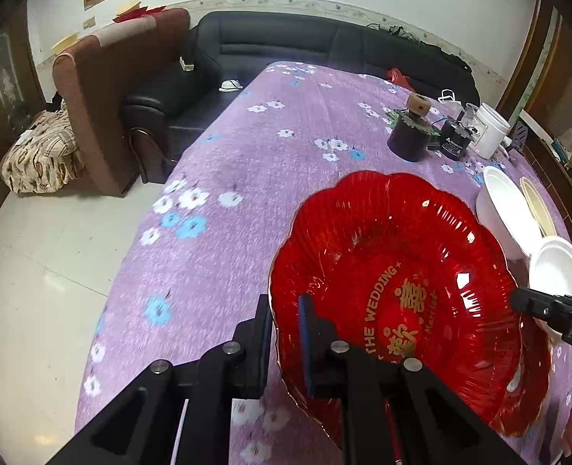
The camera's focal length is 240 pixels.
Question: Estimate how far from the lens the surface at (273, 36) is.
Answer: 984 mm

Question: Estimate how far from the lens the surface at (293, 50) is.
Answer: 1036 mm

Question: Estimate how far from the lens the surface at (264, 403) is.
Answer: 128 mm

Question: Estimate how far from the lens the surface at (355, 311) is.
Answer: 155 mm

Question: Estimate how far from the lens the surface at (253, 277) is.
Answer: 178 mm

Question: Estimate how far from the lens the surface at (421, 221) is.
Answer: 185 mm

